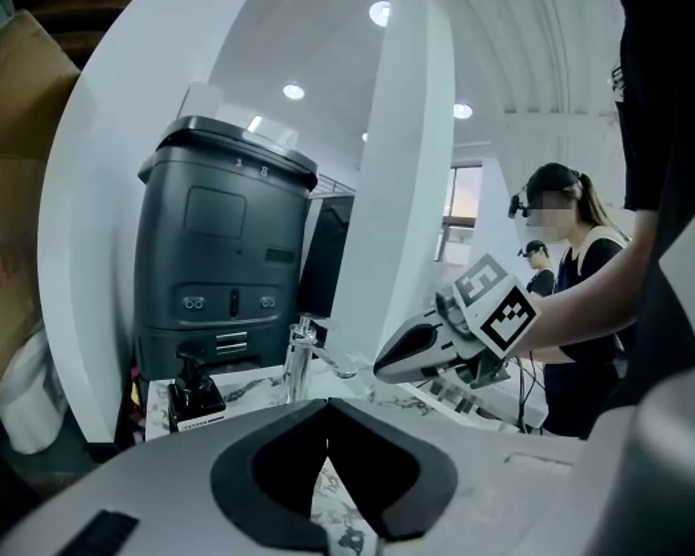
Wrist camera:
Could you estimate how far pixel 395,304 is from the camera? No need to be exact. about 578 millimeters
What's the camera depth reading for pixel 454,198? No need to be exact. about 5055 millimeters
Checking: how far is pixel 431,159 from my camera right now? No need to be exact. about 557 millimeters
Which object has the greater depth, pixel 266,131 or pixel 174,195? pixel 266,131
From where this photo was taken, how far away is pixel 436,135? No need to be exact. about 558 millimeters
